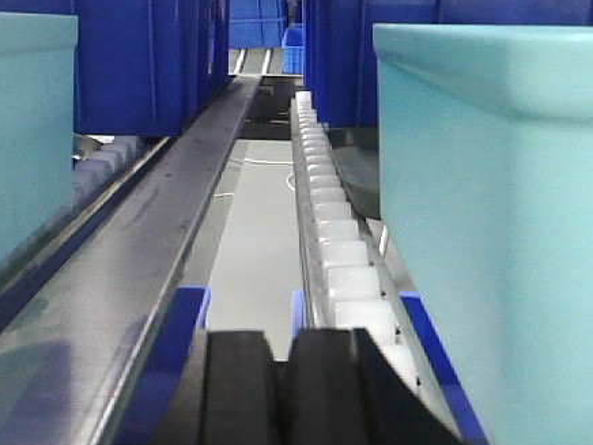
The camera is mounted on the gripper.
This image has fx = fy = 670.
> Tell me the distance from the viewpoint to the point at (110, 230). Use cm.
34cm
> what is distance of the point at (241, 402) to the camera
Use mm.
93mm
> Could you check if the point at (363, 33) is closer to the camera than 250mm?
no
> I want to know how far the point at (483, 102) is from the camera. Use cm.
18cm
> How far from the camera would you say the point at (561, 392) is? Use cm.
17cm
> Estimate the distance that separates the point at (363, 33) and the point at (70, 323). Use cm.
43cm
